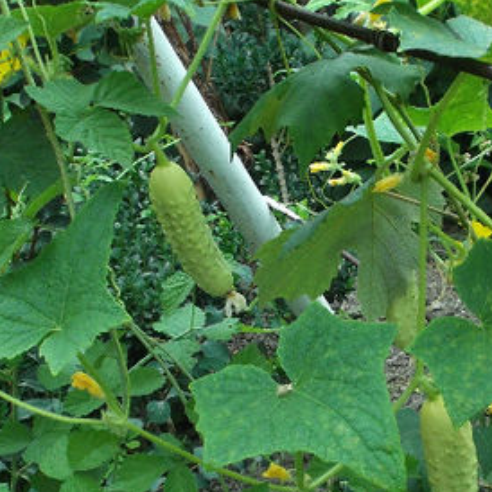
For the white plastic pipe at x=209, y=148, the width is 3.2 cm.
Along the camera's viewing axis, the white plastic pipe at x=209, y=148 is 67.8 cm out.
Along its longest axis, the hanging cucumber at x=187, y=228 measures 10.0 cm.
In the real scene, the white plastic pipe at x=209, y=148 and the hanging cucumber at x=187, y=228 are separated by 12.1 cm, point to point.
